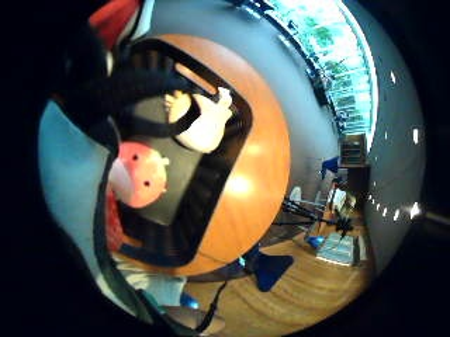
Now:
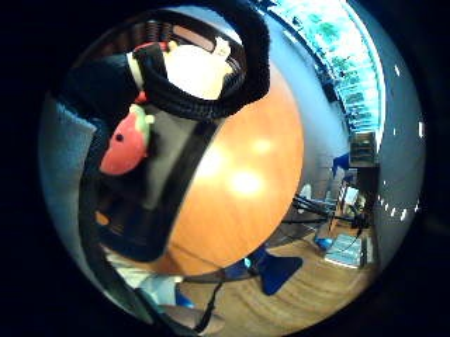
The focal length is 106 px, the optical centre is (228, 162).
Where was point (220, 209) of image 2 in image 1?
[221, 220]
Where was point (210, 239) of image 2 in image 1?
[213, 243]
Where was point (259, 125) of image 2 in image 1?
[252, 150]
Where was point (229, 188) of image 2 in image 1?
[228, 204]
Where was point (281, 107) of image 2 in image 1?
[272, 129]
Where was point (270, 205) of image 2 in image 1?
[260, 214]
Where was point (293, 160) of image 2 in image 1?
[280, 175]
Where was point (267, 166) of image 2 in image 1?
[258, 183]
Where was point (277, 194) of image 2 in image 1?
[266, 204]
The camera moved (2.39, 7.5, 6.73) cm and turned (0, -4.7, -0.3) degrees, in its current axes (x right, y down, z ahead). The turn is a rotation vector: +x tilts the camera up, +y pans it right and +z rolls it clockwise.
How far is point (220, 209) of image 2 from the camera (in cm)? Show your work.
Match in image 1: (221, 220)
Lens distortion: too large to triangulate
Estimated depth ~ 27.2 cm
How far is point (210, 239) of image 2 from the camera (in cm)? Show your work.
Match in image 1: (213, 243)
Lens distortion: too large to triangulate
Estimated depth ~ 25.9 cm
